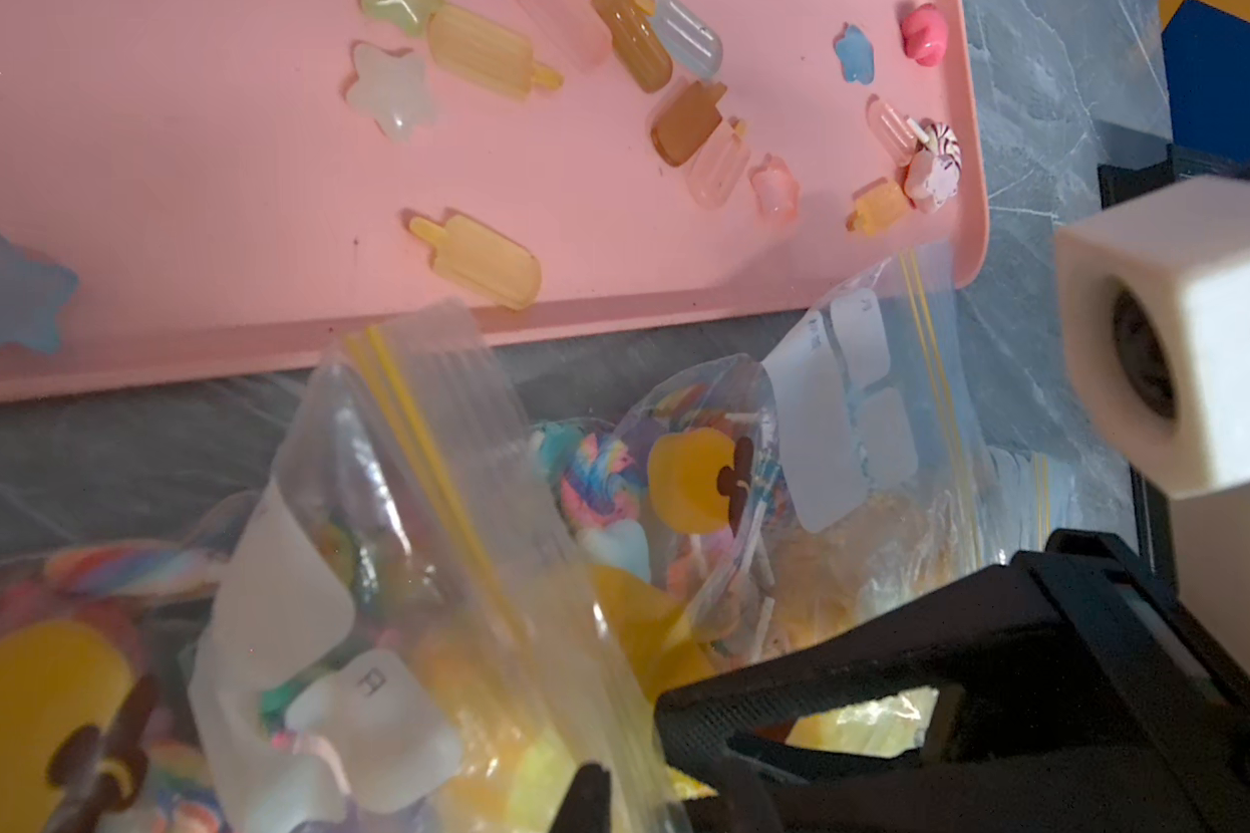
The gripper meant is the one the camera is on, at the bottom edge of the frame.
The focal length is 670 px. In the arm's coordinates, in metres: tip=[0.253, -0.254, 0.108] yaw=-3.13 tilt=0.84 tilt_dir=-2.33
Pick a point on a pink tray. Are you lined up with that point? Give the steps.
Pink tray: pixel (30, 43)
Where the gripper would land if lowered vertically: (444, 665)
Gap right in the picture ≈ -0.083 m
Gap up in the picture ≈ 0.119 m
Picture right, in the arm's axes = (cos(yaw), sin(yaw)) = (cos(-3.13), sin(-3.13)) = (-1.000, -0.012)
Picture up, in the arm's axes = (-sin(yaw), cos(yaw)) = (0.012, -1.000)
Move = gap right · picture right + gap up · picture up = -0.083 · (-1.000, -0.012) + 0.119 · (0.012, -1.000) = (0.084, -0.118) m
Goal = tip + move = (0.253, -0.254) + (0.084, -0.118) = (0.337, -0.372) m
Length of the move = √(0.084² + (-0.118)²) = 0.145 m
Lined up (within 0.02 m)? 0.145 ≥ 0.02, so no
